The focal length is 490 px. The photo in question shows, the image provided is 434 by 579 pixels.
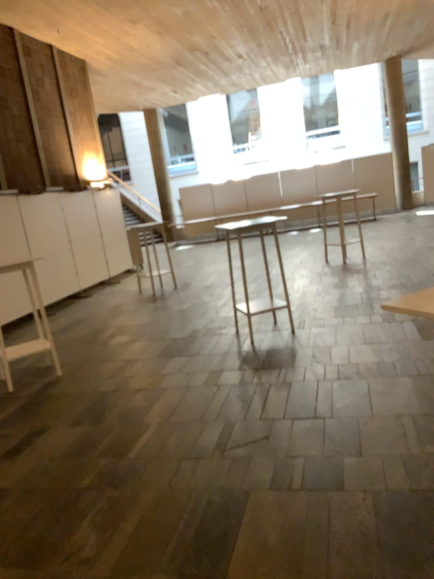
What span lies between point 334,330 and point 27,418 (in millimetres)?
2908

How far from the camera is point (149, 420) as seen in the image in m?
3.52

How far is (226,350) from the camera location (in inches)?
188

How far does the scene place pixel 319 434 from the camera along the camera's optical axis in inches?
117

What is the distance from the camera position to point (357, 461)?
2633 millimetres

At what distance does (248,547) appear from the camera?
2119mm

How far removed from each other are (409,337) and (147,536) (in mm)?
3033

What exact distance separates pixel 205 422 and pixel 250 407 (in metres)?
0.37

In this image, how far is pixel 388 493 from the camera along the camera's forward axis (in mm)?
2340

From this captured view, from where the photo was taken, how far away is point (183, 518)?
238cm

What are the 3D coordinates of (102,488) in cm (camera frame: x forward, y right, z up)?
(276, -65, -116)

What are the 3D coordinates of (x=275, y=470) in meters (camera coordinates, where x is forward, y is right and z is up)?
(2.66, 0.33, -1.02)

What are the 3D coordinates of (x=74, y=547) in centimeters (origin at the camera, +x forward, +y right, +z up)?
(230, -67, -125)

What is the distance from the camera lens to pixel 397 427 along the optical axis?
2920mm

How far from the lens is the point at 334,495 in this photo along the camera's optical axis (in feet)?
7.78

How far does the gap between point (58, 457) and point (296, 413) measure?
160 cm
